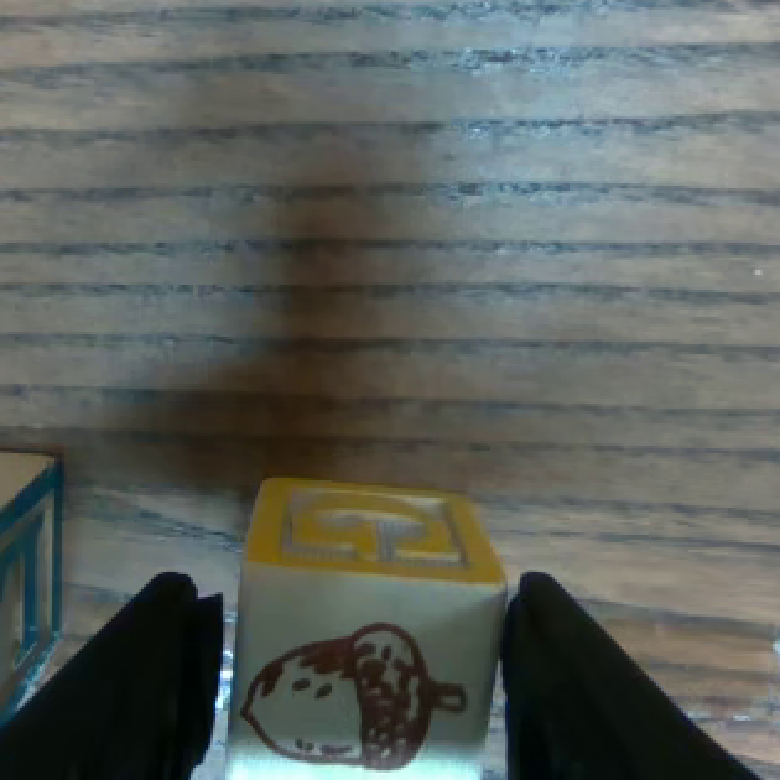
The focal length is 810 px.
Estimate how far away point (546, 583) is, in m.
0.087
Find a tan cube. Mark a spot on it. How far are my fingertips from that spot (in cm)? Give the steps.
Where the fingertips would meet: pixel (326, 620), depth ≈ 9.5 cm
Tan cube: pixel (372, 593), depth ≈ 8.5 cm
Forward = object depth − fingertip depth = 8.5 − 9.5 = -1.0 cm
Right of the fingertips ≈ 0.5 cm
Down from the fingertips ≈ -0.7 cm
Straight-line distance = √(forward² + right² + down²) = √((-1.0)² + 0.5² + (-0.7)²) = 1.3 cm
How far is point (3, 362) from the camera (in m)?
0.115
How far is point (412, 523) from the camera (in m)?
0.100
